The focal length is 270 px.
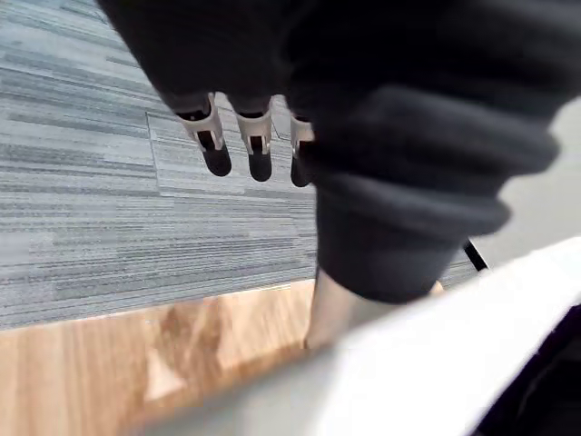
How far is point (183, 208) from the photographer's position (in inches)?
26.46

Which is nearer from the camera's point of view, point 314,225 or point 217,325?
point 217,325

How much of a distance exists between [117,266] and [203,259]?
0.544 ft

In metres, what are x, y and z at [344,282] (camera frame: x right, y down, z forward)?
(0.012, 0.014, 0.071)

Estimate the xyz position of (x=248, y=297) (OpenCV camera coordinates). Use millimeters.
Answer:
(-28, 41, 159)

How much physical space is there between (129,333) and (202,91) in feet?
0.353

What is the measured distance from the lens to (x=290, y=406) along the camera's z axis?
0.083 metres

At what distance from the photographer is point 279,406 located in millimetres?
85

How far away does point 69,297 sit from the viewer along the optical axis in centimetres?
46.8

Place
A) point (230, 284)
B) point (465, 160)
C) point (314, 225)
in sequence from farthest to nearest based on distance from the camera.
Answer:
1. point (314, 225)
2. point (230, 284)
3. point (465, 160)

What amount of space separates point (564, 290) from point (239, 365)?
15.2 centimetres

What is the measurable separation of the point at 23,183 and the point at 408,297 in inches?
28.71

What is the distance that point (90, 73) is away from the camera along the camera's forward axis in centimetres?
74.2

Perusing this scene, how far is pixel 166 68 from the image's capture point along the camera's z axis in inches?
2.68

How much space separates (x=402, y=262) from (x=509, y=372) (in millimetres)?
65

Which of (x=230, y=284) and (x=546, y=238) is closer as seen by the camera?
(x=230, y=284)

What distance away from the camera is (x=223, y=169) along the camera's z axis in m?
0.162

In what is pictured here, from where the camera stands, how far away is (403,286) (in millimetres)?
66

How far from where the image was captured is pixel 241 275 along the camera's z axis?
2.152 feet

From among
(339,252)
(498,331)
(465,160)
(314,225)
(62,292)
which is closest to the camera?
(465,160)

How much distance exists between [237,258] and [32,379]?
22.77 inches

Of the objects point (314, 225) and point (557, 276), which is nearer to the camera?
point (557, 276)

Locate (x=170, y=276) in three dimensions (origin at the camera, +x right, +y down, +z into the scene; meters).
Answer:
(-0.265, 0.102, 0.572)
